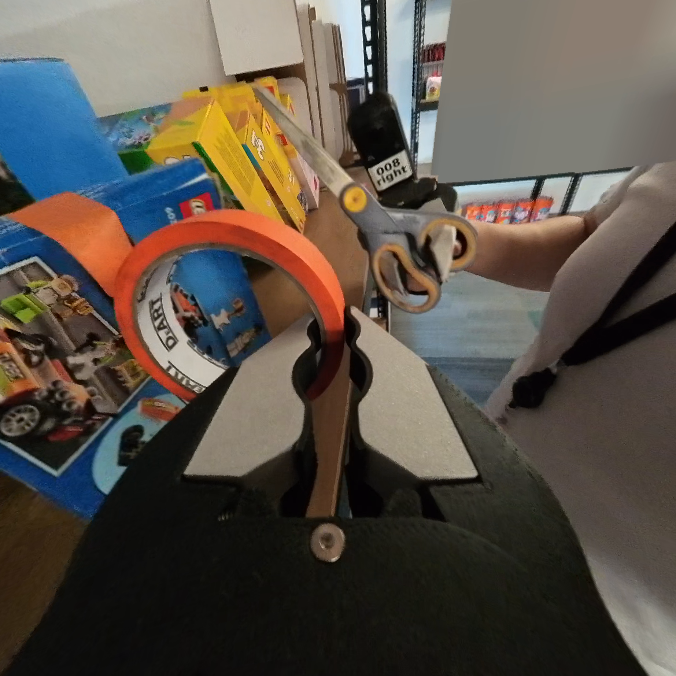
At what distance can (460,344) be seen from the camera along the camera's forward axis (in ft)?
6.238

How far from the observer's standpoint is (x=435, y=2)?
2.138m

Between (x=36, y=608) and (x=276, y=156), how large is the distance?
47.2 cm

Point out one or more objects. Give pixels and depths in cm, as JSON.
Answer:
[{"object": "blue toy box", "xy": [58, 328], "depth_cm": 12.1}, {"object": "wooden shelf", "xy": [328, 228], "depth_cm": 50.3}, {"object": "black rack post", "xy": [369, 42], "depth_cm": 63.1}]

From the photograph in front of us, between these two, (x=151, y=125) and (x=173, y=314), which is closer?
(x=173, y=314)

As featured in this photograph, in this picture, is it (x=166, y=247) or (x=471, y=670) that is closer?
(x=471, y=670)

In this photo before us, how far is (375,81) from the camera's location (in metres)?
0.668

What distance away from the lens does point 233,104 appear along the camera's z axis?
40.0cm

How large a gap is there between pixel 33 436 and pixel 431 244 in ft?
0.809

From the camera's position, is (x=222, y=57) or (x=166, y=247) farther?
(x=222, y=57)

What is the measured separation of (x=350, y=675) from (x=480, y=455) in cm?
4.6

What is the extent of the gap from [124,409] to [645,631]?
35.3cm

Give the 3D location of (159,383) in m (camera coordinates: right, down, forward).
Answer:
(-0.095, 0.024, 0.157)

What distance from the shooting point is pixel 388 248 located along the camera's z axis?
22.8 centimetres

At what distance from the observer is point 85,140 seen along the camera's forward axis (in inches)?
7.72

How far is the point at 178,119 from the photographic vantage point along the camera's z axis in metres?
0.270

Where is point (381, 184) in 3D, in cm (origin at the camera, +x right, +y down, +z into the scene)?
(4.5, -16.0, 30.8)

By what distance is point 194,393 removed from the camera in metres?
0.150
